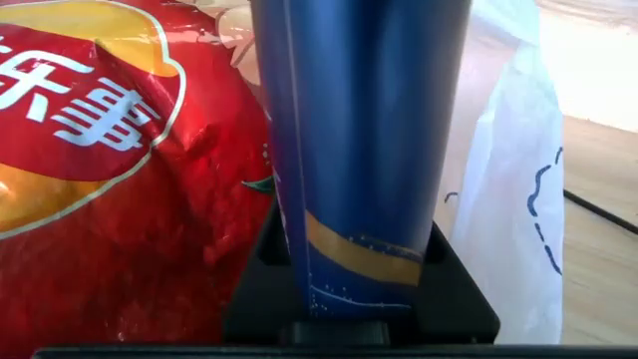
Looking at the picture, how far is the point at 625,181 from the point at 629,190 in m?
0.01

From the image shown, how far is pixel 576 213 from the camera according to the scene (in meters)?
0.24

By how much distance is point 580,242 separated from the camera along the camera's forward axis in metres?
0.21

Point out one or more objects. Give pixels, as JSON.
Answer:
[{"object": "red chips bag", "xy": [111, 169]}, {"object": "white bag", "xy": [517, 200]}, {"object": "blue pouch", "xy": [363, 140]}]

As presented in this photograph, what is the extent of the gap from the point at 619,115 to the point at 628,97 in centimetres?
2.0

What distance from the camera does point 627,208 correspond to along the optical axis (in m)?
0.25

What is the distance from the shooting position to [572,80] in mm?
343

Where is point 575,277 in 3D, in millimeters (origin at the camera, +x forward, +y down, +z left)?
(191, 57, -153)

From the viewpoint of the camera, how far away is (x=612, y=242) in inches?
8.56

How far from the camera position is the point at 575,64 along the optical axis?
333 millimetres

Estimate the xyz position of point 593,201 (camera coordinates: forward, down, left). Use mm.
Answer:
(250, 16, -215)

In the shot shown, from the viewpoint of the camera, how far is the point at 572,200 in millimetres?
248

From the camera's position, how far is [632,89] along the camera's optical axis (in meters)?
0.33

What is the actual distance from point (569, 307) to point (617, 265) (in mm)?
60

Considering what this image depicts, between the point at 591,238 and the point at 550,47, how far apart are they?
22.0 centimetres

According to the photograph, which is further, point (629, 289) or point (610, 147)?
point (610, 147)
